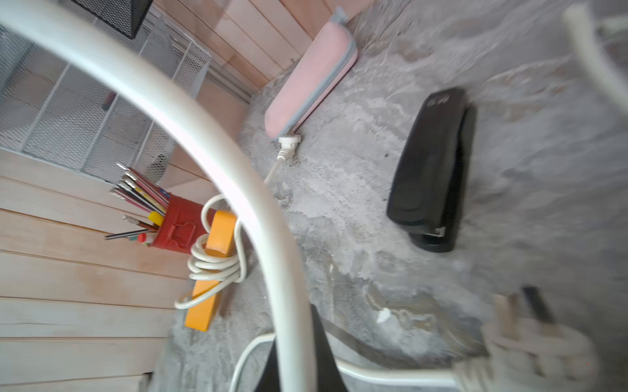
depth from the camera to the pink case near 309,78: 308 mm
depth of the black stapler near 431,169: 139 mm
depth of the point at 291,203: 303 mm
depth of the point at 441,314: 139 mm
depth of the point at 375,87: 256 mm
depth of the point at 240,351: 278 mm
